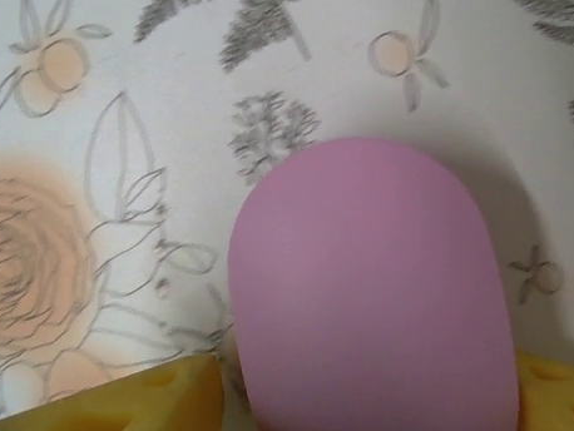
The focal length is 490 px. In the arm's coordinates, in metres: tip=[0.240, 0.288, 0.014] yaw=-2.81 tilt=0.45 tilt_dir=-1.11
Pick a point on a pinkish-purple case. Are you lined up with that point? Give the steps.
Pinkish-purple case: at (372, 316)
Spot straight below the gripper: (352, 376)
Offset right in the picture ≈ 0.005 m
Offset up in the picture ≈ 0.016 m
Picture right, in the arm's axes = (cos(yaw), sin(yaw)) = (cos(-2.81), sin(-2.81)) = (-0.946, -0.326)
Picture up, in the arm's axes = (-sin(yaw), cos(yaw)) = (0.326, -0.946)
Move = offset right × picture right + offset up × picture up = 0.005 × (-0.946, -0.326) + 0.016 × (0.326, -0.946) = (0.000, -0.017) m
New position = tip + move = (0.240, 0.288) + (0.000, -0.017) = (0.240, 0.271) m
Distance to move = √(0.000² + (-0.017)²) = 0.017 m
Lined up (within 0.02 m)? 0.017 < 0.02, so yes
